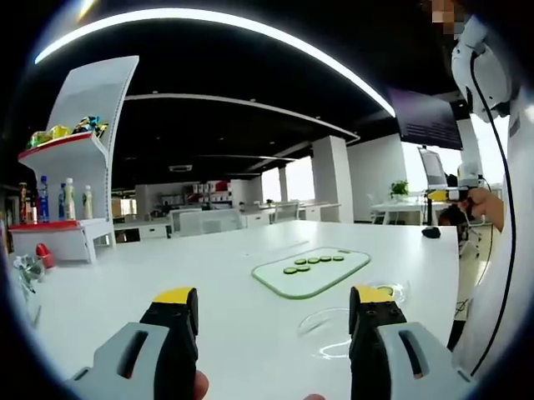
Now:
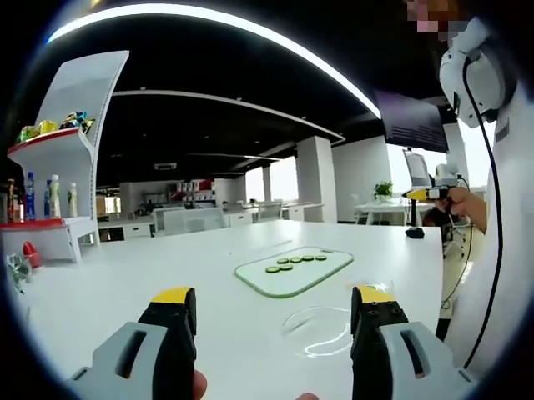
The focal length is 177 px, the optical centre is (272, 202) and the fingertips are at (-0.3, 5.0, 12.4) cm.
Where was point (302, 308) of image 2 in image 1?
[319, 310]
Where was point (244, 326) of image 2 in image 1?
[260, 327]
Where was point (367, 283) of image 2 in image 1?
[383, 284]
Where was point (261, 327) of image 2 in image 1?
[277, 329]
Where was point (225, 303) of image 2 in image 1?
[241, 304]
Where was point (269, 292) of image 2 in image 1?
[286, 294]
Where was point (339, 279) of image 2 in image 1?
[356, 280]
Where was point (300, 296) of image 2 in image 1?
[317, 297]
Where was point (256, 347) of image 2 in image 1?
[271, 349]
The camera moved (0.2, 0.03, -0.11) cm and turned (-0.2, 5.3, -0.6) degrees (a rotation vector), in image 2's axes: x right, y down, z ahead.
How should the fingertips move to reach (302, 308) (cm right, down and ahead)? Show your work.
Match in image 1: (319, 310)
Lens distortion: too large to triangulate
Estimated depth ≈ 24.0 cm
Right of the camera ≈ 4.8 cm
Down from the camera ≈ 16.8 cm
From the fingertips = (right, down, depth) − fingertips = (4.8, 16.8, 24.0) − (-0.3, 5.0, 12.4) = (5.1, 11.8, 11.6) cm
Would the fingertips close on that exact spot? no
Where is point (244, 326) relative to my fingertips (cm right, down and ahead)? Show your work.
Match in image 1: (260, 327)
Lens distortion: too large to triangulate
Estimated depth ≈ 20.3 cm
Right of the camera ≈ -3.9 cm
Down from the camera ≈ 17.5 cm
From the fingertips = (right, down, depth) − fingertips = (-3.9, 17.5, 20.3) − (-0.3, 5.0, 12.4) = (-3.6, 12.5, 7.9) cm
Would the fingertips close on that exact spot? no
